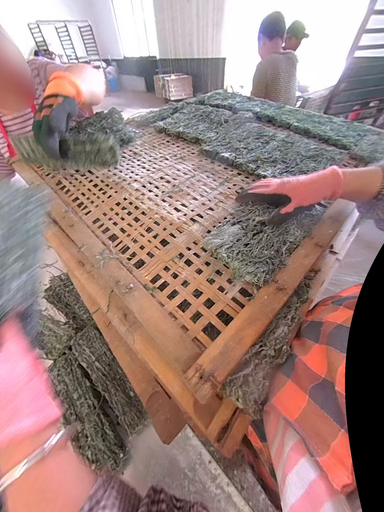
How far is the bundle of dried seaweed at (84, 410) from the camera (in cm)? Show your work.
Edge pixels: (56, 358), (120, 471)
Physical size ≈ 25.3 cm
Size in the image = √((120 − 56)² + (471 − 358)²) = 130 px
Focal length ≈ 190 px
Distance = focal length × physical size / size in the image = 190 × 25.3 / 130 = 37.0 cm
